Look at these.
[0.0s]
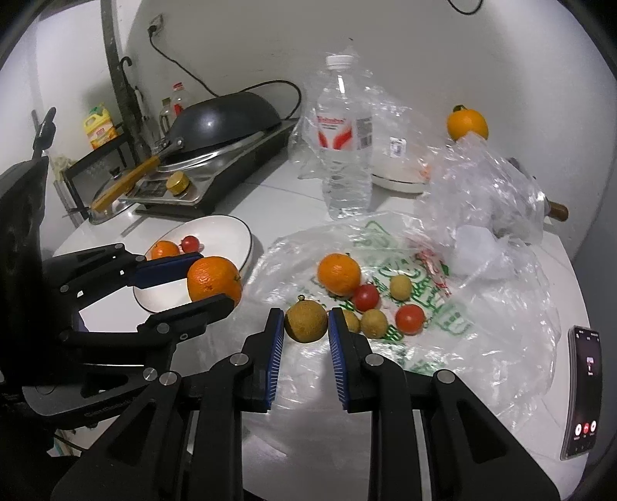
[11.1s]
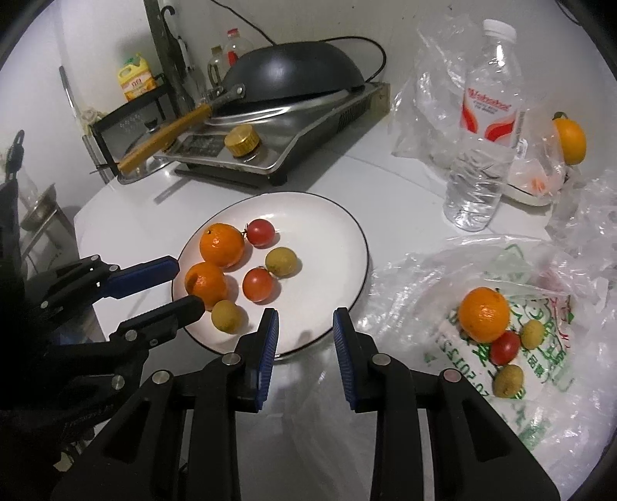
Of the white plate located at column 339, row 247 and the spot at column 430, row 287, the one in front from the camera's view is the spot at column 430, row 287.
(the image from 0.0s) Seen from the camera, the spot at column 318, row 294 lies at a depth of 25.1 cm.
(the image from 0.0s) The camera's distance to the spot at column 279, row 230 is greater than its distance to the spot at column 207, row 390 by 28.4 cm.
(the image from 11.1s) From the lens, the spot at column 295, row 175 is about 33.3 cm away.
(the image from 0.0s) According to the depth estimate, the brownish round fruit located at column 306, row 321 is 11.7 cm from the camera.
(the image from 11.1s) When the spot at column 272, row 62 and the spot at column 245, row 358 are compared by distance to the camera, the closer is the spot at column 245, row 358.
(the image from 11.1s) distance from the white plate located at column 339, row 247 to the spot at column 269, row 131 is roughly 17.8 cm
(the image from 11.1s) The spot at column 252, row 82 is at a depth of 31.8 cm.
